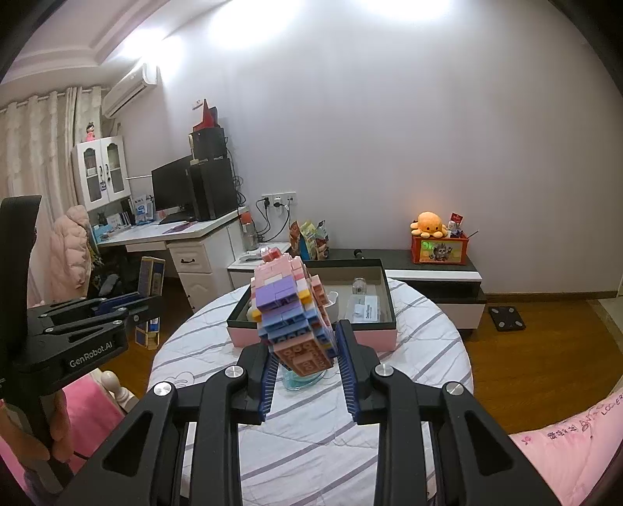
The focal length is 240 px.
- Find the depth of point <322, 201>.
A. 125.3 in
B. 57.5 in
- B.
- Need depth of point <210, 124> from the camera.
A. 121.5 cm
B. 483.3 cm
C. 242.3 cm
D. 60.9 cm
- A.
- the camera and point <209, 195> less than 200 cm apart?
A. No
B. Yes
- B.
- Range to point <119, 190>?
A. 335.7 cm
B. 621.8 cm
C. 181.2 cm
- C.
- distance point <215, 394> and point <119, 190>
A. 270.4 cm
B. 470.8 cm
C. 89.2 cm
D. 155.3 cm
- A.
